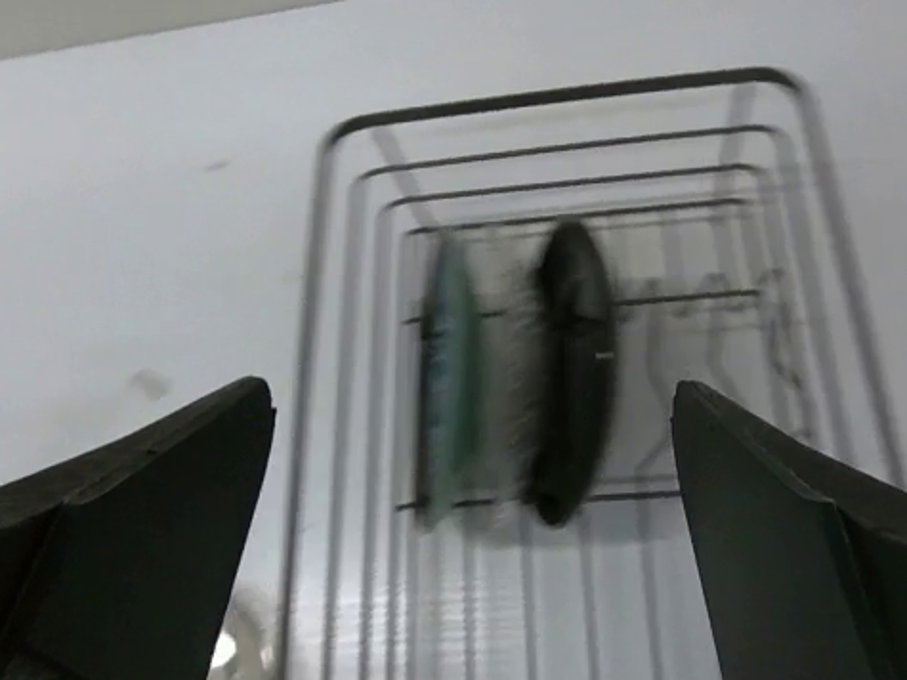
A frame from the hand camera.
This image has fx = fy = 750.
Looking at this frame, how far are the fingertips from the dish rack near 491,635? Use a full sentence.
Distance from the claw tips to the dish rack near 491,635 is estimated at 28.8 centimetres.
